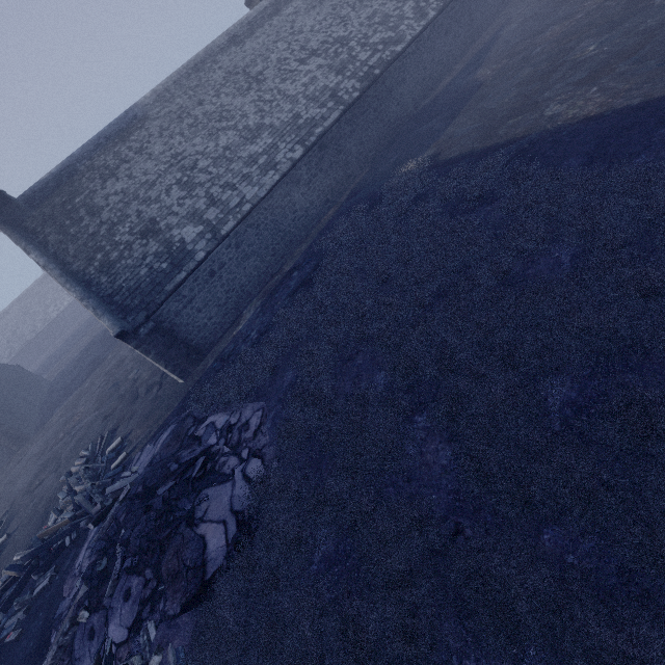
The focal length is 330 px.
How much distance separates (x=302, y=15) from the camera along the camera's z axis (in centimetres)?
1948

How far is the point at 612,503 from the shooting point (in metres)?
3.81

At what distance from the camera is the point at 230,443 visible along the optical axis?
30.7 feet

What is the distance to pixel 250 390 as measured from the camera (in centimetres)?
1052

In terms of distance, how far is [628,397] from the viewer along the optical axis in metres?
4.39

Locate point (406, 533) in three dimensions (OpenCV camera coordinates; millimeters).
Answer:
(1147, 3104, 5133)

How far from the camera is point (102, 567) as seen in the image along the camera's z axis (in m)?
8.12

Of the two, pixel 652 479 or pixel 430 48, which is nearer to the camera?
pixel 652 479

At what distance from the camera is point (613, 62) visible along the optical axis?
1033 centimetres

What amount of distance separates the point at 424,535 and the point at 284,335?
7264mm

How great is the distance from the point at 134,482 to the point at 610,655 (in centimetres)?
1145

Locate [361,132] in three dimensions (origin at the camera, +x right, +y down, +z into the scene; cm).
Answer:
(151, -1059, 1761)

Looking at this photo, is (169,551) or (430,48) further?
(430,48)

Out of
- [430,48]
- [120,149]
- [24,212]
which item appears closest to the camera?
[24,212]

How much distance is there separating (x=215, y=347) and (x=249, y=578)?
10103 millimetres

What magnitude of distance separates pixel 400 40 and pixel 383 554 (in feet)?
77.7

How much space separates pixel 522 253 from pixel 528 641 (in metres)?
6.53

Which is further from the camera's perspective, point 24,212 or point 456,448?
point 24,212

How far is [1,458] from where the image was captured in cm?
2388

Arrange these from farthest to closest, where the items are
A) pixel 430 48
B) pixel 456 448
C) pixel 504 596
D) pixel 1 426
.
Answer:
pixel 1 426 → pixel 430 48 → pixel 456 448 → pixel 504 596

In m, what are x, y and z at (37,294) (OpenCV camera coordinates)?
(-54.71, -7.04, 61.75)

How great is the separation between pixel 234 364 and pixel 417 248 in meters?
7.72

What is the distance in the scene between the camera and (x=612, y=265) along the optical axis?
18.3 ft
